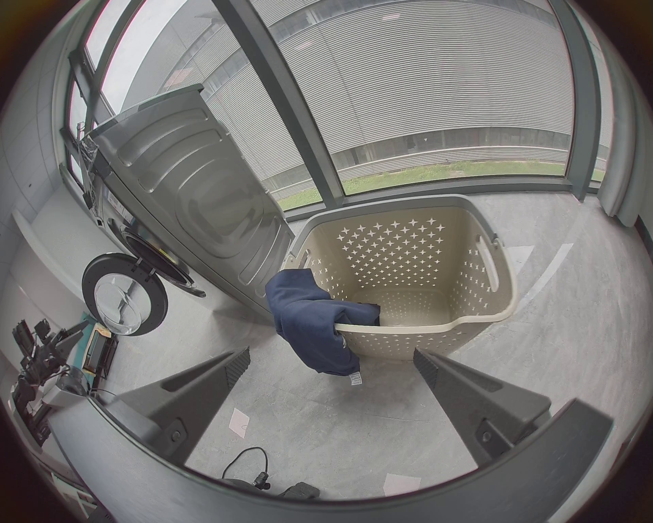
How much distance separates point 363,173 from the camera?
882mm

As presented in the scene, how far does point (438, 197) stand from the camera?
0.299 metres

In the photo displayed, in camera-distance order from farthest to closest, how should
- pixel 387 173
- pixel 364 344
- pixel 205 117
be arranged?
pixel 387 173
pixel 205 117
pixel 364 344

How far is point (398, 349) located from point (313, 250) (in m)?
0.290

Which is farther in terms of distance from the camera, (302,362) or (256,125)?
(256,125)

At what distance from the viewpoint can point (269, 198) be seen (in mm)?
622

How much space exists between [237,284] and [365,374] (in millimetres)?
462

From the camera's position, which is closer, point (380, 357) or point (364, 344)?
point (364, 344)

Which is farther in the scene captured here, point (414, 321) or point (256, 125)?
point (256, 125)

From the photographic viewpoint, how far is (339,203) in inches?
36.69

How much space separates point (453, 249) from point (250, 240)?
0.576 metres

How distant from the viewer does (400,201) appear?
334mm

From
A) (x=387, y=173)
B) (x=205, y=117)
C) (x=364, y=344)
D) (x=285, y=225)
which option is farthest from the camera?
(x=387, y=173)

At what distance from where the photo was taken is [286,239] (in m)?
0.715

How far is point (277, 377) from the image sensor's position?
54.3 cm

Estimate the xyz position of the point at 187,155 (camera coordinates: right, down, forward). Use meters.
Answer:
(-0.365, -0.274, 0.340)

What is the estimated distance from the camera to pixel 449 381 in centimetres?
6.1

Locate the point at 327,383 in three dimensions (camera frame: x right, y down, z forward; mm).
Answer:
(1, 378, 477)

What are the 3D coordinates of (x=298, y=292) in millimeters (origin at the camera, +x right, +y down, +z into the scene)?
(-54, 59, 318)

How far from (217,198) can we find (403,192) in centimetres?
83.8

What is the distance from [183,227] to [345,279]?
47.2 centimetres

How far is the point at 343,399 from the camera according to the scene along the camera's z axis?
1.413ft

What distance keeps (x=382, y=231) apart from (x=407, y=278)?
205 mm
